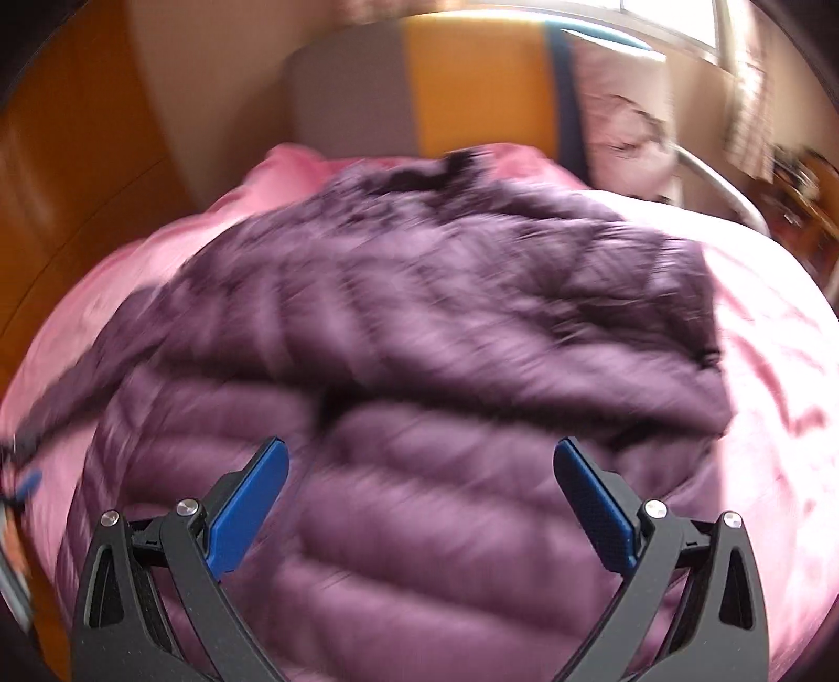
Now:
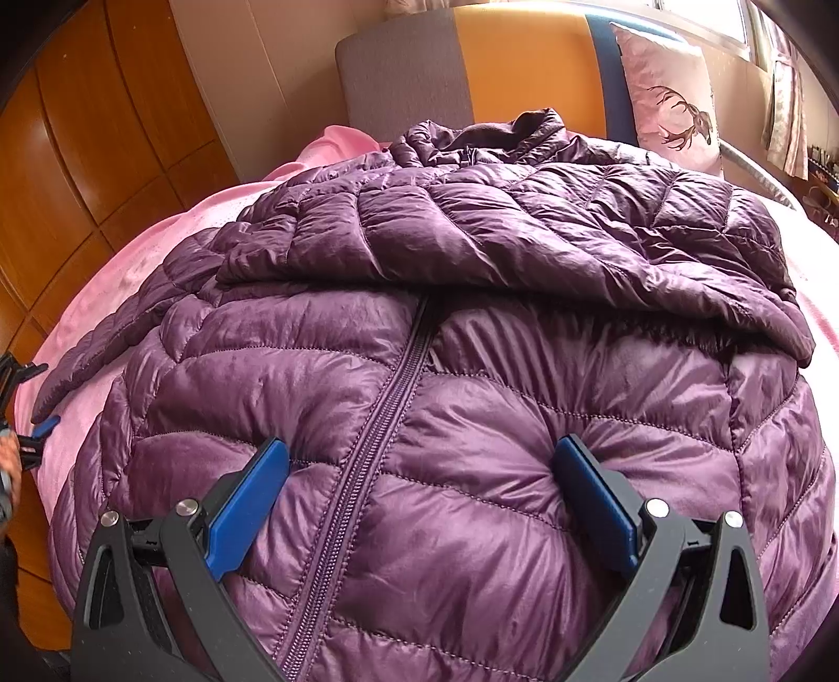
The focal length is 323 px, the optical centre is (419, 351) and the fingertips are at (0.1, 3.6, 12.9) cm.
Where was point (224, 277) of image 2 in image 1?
[167, 356]
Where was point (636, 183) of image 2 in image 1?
[551, 247]
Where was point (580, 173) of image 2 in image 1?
[497, 235]
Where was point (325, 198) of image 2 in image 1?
[248, 273]
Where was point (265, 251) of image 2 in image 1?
[198, 335]
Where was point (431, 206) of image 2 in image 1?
[334, 301]
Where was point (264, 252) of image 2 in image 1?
[197, 335]
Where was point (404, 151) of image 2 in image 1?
[332, 201]
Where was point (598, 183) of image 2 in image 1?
[511, 250]
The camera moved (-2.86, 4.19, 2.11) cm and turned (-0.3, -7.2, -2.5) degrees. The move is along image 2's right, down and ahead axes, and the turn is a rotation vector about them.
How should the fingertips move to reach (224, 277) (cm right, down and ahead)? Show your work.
Same point in image 1: (167, 356)
Lens distortion: too large to triangulate
Estimated depth ≈ 17.8 cm
Right of the camera ≈ -12.7 cm
Down from the camera ≈ -4.8 cm
Offset = (right, down, depth) − fingertips = (-12.7, -4.8, 17.8) − (0.1, 3.6, 12.9) = (-12.8, -8.4, 4.9) cm
Would closing now pinch that exact spot? no
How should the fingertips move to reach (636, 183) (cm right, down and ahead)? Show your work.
Same point in image 1: (551, 247)
Lens distortion: too large to triangulate
Estimated depth ≈ 15.9 cm
Right of the camera ≈ 14.6 cm
Down from the camera ≈ -11.4 cm
Offset = (right, down, depth) − fingertips = (14.6, -11.4, 15.9) − (0.1, 3.6, 12.9) = (14.5, -15.0, 3.0) cm
Would closing now pinch that exact spot? no
